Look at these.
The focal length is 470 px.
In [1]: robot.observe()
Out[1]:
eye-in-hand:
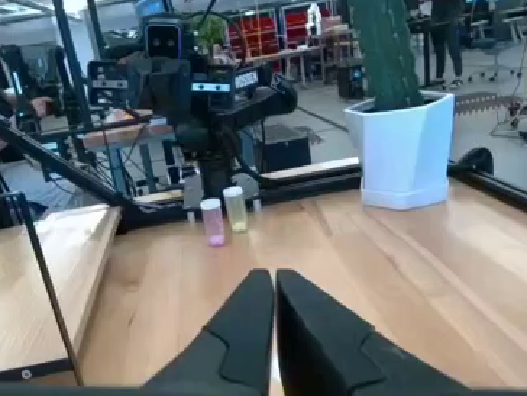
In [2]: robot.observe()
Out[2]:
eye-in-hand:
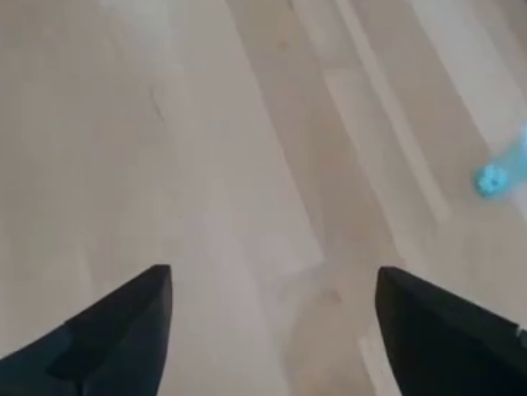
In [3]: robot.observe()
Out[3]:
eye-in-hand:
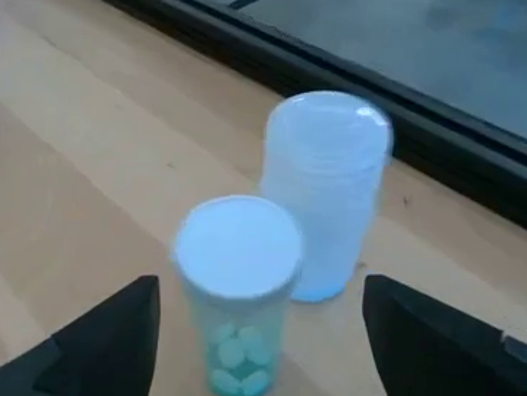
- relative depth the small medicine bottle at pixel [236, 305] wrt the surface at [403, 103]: -0.12 m
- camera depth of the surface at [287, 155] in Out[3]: 0.12 m
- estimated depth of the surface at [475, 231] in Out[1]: 0.57 m
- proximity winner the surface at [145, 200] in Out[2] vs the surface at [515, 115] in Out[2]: The surface at [145, 200] in Out[2]
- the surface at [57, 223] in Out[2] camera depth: 0.28 m
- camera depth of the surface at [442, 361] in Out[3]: 0.08 m
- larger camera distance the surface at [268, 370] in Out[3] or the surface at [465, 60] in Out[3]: The surface at [465, 60] in Out[3]
